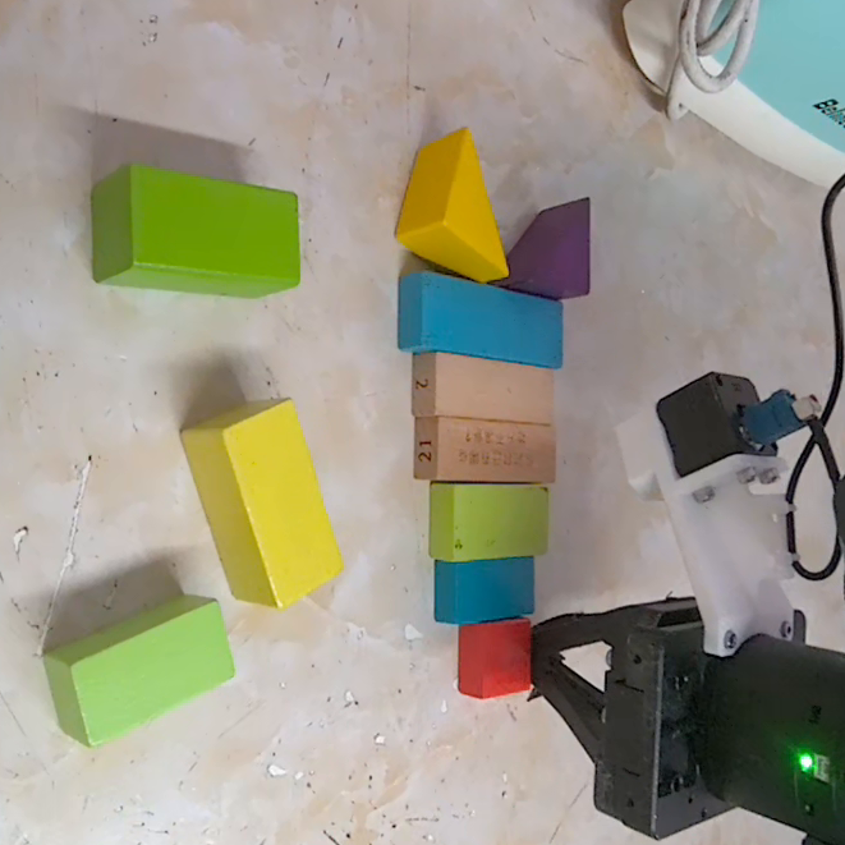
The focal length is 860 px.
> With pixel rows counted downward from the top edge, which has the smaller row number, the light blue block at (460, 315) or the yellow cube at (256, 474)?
the light blue block
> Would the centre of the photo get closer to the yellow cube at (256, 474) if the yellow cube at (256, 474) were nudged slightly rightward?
yes
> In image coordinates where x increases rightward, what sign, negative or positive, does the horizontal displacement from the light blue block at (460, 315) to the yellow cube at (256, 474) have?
negative
